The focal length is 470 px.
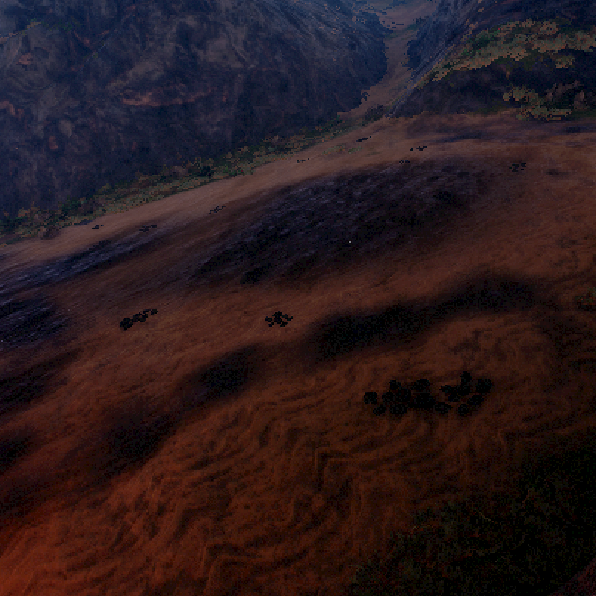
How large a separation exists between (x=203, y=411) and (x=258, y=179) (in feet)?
48.8

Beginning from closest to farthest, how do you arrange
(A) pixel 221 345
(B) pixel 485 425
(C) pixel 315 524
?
(C) pixel 315 524
(B) pixel 485 425
(A) pixel 221 345

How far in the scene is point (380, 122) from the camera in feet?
75.0

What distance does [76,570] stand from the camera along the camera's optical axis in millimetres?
5063

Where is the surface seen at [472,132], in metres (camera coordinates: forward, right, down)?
(17.18, 6.57, -6.15)

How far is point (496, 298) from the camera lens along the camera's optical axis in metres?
7.03

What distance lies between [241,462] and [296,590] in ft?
5.44

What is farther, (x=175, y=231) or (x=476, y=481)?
(x=175, y=231)

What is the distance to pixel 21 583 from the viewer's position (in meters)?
5.14

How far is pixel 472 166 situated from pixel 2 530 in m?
13.2

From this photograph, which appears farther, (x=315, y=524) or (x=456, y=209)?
(x=456, y=209)

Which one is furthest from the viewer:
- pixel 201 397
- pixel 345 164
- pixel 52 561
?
pixel 345 164

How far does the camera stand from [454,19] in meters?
26.6

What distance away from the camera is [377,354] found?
21.7 ft

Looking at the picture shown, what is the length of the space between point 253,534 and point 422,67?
2965cm

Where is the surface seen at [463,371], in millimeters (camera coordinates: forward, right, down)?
(5652, 2076, 927)

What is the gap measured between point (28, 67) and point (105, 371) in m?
27.7

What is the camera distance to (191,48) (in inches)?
1104

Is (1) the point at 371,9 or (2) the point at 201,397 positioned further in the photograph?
(1) the point at 371,9

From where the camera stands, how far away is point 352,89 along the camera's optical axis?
2930 centimetres

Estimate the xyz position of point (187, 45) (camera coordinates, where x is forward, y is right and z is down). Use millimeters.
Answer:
(28072, -6055, -14232)

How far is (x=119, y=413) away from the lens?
24.4ft

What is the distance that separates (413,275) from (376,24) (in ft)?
124
